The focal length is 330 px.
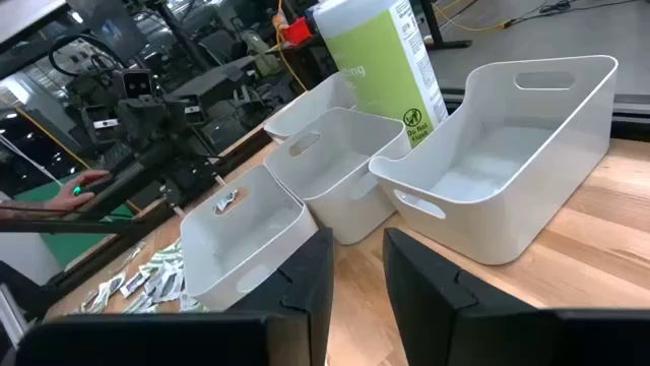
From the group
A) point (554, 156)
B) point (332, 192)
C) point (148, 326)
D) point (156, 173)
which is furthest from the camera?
point (156, 173)

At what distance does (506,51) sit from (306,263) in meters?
2.919

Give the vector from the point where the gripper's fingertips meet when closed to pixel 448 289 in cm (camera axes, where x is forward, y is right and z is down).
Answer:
(-4.5, 1.2, 0.2)

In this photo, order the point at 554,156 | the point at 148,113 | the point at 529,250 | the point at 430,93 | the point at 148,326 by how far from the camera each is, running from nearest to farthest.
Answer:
the point at 148,326, the point at 554,156, the point at 529,250, the point at 430,93, the point at 148,113

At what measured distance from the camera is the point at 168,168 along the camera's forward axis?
0.689m

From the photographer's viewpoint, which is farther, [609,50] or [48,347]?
[609,50]

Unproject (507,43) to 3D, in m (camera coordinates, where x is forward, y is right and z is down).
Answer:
(2.571, 1.385, -1.109)

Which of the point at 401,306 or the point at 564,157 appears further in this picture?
the point at 564,157

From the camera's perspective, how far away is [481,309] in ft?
0.185

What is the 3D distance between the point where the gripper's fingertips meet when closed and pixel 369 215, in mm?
249

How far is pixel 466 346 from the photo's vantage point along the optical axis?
0.177ft

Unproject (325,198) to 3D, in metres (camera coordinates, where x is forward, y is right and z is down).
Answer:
(0.322, -0.006, 0.014)

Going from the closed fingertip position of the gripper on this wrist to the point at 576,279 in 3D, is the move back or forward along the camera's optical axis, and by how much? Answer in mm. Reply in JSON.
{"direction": "forward", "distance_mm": 120}

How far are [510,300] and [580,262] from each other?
232mm

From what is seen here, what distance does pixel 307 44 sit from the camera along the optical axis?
2.339 m

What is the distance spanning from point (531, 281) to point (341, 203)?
0.173 metres

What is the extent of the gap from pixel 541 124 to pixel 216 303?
378 millimetres

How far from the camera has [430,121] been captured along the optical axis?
0.415 metres

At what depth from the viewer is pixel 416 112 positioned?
404 mm

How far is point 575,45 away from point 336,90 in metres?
2.221

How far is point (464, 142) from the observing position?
1.255ft

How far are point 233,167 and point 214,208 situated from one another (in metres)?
0.307

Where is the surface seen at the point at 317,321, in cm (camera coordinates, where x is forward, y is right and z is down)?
(6.8, -0.3, 2.9)

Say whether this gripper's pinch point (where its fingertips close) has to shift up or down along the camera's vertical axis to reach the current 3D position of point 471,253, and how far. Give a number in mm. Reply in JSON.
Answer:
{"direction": "down", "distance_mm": 39}

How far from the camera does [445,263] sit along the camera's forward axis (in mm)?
77

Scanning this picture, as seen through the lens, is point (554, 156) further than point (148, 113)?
No

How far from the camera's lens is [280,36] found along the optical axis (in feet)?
8.210
